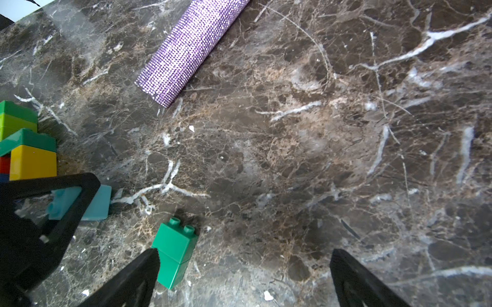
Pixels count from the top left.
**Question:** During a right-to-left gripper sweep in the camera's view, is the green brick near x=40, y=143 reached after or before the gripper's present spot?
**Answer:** after

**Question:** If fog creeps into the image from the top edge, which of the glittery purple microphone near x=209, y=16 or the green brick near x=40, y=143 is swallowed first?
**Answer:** the glittery purple microphone

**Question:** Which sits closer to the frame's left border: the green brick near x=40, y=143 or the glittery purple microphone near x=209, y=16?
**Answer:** the green brick

